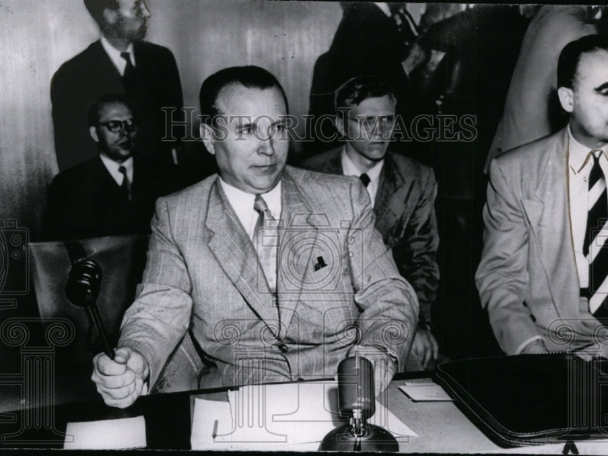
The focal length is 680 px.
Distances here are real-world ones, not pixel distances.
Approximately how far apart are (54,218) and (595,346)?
2078 millimetres

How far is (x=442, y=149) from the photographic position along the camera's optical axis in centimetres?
252

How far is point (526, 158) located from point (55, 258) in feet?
5.89

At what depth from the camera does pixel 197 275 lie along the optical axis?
8.11ft

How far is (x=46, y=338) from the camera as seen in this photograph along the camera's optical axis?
254 centimetres

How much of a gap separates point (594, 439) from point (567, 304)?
50 cm

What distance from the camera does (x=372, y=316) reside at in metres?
2.52

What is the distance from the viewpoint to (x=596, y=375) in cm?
253

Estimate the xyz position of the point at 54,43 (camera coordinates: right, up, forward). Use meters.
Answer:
(-0.92, 0.68, 2.51)

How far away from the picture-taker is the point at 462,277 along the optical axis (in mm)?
2543

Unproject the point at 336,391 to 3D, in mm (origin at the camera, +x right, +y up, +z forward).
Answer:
(121, -597, 2489)

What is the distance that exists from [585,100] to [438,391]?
120 cm

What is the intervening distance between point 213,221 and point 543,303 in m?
1.27

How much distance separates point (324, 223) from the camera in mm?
2517

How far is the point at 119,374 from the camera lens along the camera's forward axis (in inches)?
96.8

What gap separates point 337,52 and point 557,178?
948 millimetres

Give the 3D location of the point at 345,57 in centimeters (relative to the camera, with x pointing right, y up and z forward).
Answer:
(15, 63, 249)

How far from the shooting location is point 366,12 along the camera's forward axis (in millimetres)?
2494
